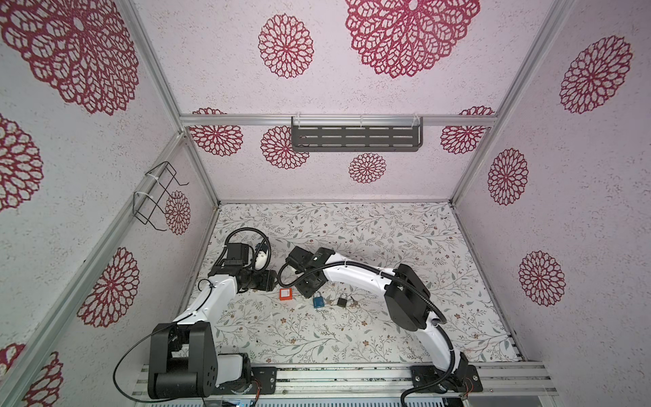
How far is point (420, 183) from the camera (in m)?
1.215
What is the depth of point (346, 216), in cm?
118.2
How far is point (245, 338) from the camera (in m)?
0.838
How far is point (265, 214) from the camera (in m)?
1.179
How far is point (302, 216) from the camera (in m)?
1.179
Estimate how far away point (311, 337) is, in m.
0.843
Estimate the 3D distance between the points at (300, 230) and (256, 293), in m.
0.333
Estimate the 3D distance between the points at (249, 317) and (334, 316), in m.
0.295
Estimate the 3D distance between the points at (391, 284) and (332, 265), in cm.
15.4
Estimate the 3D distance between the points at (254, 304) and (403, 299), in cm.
58.1
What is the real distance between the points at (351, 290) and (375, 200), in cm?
52.2
